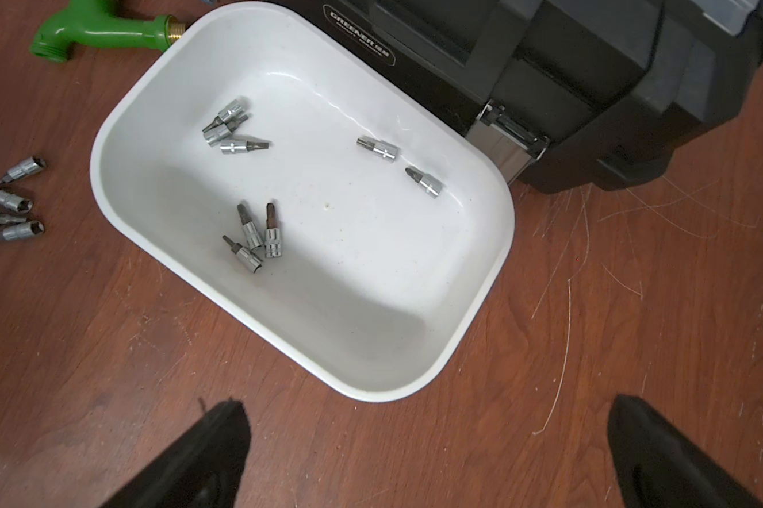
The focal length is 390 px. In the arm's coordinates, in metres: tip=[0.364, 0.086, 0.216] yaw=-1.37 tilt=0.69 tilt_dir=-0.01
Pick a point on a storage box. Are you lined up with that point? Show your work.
Storage box: at (376, 294)
Where the gripper would land, going straight down: (389, 335)
Gap right in the image: about -0.010 m
Gap up in the image: about 0.027 m
Image right, in the arm's axes = (cos(yaw), sin(yaw)) = (cos(-1.37), sin(-1.37)) = (0.199, -0.980)
Image up, in the arm's axes = (-sin(yaw), cos(yaw)) = (0.980, 0.199)
Move = gap right * image right + gap up * image up = -0.010 * (0.199, -0.980) + 0.027 * (0.980, 0.199) = (0.024, 0.015) m
New position = tip + move = (0.364, 0.086) + (0.024, 0.015) = (0.388, 0.101) m
Length of the move = sqrt(0.024^2 + 0.015^2) = 0.028 m
Lined up (within 0.02 m)? 0.028 >= 0.02, so no
